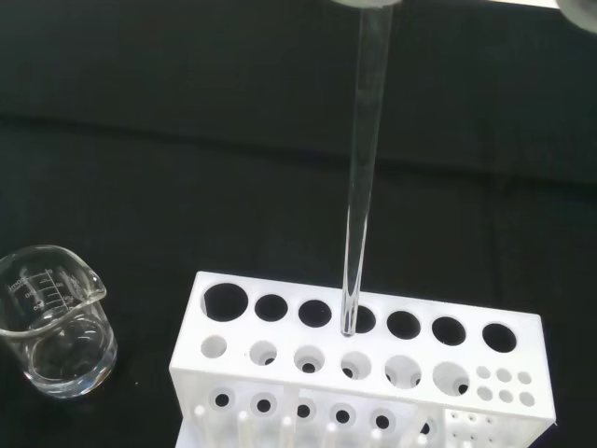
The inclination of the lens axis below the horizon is 51°.
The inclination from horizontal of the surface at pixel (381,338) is 3°.
